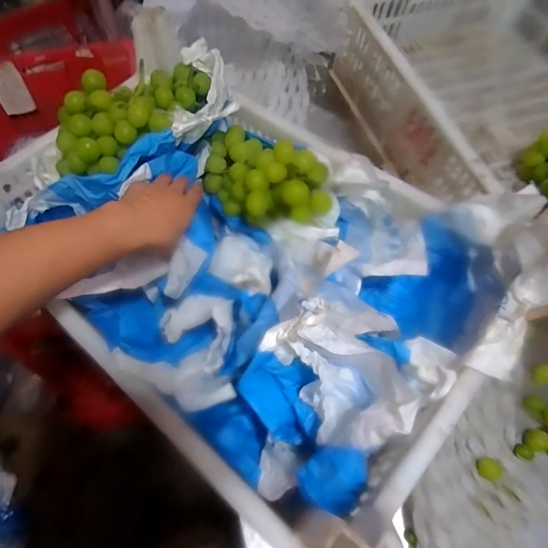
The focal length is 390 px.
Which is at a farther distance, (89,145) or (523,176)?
(523,176)

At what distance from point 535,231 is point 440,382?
0.163 meters

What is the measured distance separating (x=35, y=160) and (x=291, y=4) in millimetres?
548

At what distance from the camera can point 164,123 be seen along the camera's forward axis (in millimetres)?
497

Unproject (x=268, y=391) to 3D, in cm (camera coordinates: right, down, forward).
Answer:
(-0.6, 11.2, 36.8)

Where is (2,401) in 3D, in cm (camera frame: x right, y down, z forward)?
(-95.3, 44.9, 128.6)

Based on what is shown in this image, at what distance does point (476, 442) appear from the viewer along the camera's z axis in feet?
1.716

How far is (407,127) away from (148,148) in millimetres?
400

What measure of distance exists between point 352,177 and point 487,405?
348 mm

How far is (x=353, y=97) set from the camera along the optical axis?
761 mm

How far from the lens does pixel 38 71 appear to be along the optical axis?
91.5 centimetres

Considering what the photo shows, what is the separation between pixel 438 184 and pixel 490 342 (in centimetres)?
31.2

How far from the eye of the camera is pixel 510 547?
475 mm

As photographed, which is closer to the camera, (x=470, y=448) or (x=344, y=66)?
(x=470, y=448)

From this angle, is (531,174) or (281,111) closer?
(531,174)

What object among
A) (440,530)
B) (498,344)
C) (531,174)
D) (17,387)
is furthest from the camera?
(17,387)

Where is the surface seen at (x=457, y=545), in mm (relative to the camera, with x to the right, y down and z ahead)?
(214, 319, 461)

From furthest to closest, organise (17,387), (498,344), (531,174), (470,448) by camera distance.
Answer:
(17,387) > (531,174) > (470,448) > (498,344)

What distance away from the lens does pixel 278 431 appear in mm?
371

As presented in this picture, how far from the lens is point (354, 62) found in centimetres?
73.1

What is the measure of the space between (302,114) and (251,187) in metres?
0.367

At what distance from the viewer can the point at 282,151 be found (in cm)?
48.8

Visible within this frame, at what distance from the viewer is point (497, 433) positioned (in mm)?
530
